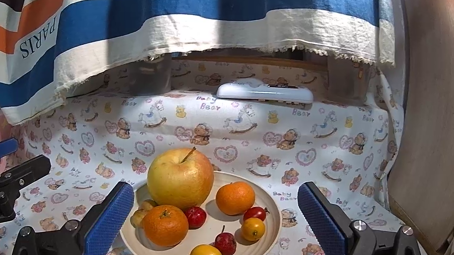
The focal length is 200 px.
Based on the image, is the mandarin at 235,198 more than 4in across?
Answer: no
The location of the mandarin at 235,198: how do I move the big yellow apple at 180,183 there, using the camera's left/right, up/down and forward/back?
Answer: 2.5in right, 0.8in down, 0.4in forward
